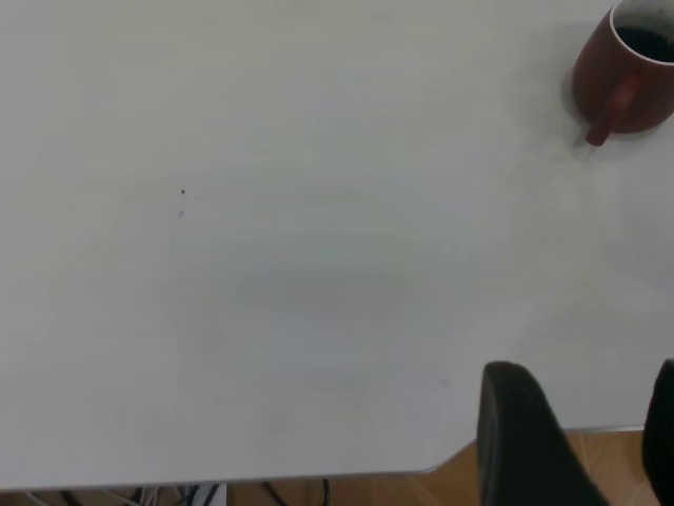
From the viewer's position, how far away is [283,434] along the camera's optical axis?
45.7 centimetres

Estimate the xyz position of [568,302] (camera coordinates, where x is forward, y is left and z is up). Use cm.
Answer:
(50.2, -17.3, -3.2)

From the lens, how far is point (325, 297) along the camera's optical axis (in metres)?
0.50

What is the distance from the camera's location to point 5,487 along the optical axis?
17.42 inches

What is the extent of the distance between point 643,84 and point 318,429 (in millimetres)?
361

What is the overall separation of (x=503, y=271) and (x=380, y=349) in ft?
0.39

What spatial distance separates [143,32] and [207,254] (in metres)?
0.24

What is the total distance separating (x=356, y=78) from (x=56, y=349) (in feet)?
1.12

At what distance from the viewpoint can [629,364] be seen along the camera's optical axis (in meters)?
0.48

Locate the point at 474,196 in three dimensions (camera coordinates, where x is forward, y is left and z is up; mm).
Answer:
(541, -109, 54)

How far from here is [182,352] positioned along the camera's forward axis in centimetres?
48.2

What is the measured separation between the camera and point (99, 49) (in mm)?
604

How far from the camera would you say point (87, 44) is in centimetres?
60.6

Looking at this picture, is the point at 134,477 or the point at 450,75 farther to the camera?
the point at 450,75

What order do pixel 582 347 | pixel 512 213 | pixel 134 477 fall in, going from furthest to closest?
1. pixel 512 213
2. pixel 582 347
3. pixel 134 477

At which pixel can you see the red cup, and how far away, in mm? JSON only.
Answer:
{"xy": [628, 70], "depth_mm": 503}

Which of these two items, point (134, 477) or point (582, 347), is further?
point (582, 347)

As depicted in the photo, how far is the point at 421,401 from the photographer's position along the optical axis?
468 mm
